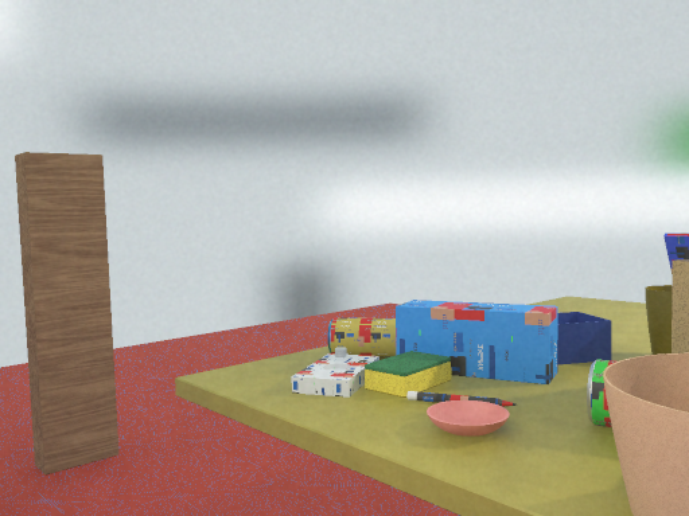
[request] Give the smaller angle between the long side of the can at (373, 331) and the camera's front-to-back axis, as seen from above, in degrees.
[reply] 78 deg
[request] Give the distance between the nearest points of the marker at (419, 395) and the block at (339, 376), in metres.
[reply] 0.079 metres
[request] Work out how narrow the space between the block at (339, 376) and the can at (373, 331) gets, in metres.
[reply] 0.051 metres
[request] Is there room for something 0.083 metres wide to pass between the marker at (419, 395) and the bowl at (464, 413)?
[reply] No
